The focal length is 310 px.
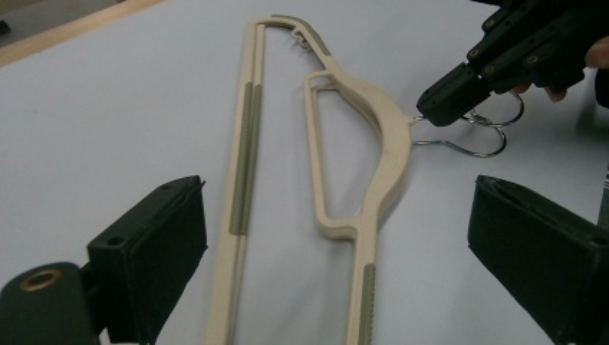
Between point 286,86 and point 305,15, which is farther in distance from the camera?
point 305,15

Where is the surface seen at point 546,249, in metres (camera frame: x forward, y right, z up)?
(0.069, 0.054, -0.017)

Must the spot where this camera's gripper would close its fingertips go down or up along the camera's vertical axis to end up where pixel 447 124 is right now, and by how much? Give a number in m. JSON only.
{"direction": "up", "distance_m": 0.041}

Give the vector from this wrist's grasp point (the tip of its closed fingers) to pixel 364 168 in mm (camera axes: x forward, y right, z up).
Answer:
(112, 33, 10)

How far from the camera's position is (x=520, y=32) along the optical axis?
194mm

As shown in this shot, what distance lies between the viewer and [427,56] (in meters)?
0.318

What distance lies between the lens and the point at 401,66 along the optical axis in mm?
307

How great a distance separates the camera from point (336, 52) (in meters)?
0.325

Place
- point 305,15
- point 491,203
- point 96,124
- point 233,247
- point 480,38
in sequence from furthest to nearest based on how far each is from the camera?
point 305,15 > point 480,38 > point 96,124 > point 233,247 > point 491,203

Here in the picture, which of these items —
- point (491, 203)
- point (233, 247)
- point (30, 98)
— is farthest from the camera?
point (30, 98)

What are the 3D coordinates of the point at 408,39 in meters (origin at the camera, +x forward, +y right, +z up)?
(0.340, 0.114, 0.146)

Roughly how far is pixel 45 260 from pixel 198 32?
0.276 m

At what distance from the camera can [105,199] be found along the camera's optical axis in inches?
8.25

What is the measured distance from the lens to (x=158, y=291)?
2.78 inches

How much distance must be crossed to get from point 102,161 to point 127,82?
0.101 metres

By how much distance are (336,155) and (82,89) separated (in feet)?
0.806

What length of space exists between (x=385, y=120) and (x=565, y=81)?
0.107 m

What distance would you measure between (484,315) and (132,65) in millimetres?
357

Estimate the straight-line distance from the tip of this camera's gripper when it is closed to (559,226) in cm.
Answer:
6.5

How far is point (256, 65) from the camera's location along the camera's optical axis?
1.007ft

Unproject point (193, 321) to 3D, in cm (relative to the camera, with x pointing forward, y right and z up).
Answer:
(16.0, -5.8, -7.7)

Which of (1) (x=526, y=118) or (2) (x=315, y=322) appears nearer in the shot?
(2) (x=315, y=322)

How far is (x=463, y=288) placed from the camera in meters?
0.171

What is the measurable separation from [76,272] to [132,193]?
0.170 m

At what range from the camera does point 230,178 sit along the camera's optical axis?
0.219 m

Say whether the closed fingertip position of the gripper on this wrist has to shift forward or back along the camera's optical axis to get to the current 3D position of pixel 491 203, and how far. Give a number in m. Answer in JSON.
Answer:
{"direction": "back", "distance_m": 0.029}

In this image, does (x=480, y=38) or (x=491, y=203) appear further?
(x=480, y=38)
